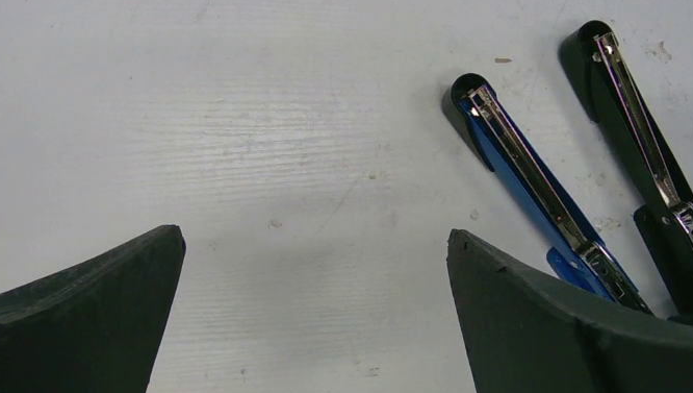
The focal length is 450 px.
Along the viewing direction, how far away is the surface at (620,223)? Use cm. 33.4 cm
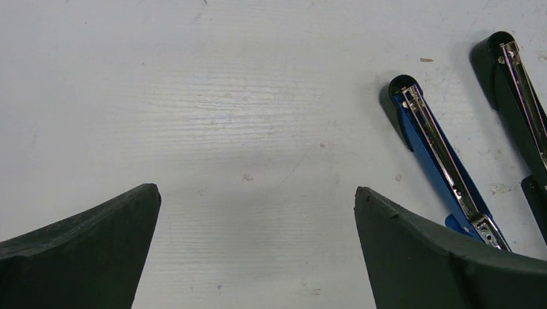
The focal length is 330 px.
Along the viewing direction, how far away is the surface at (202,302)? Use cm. 28.9 cm
